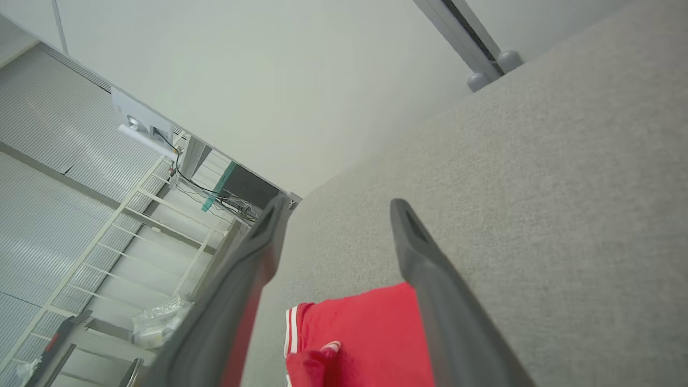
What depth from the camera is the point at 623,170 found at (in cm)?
15.7

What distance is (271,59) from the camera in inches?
28.77

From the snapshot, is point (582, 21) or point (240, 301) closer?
point (240, 301)

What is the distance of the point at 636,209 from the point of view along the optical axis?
0.141 meters

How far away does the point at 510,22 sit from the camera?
509 mm

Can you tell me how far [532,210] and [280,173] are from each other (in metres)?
1.120

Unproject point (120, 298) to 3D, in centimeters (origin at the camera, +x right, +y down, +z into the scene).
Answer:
(-239.7, 115.7, 277.6)

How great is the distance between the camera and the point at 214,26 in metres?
0.693

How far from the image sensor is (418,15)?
0.539m

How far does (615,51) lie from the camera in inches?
8.31

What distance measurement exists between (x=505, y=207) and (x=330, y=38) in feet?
1.942

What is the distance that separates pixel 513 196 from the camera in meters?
0.208

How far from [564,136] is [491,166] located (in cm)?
5.9

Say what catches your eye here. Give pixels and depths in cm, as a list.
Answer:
- garment (365, 328): 23.8 cm

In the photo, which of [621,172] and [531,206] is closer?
[621,172]

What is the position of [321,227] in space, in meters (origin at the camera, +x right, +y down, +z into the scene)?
(-0.037, 0.065, 0.477)

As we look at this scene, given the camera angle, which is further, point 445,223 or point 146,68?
point 146,68
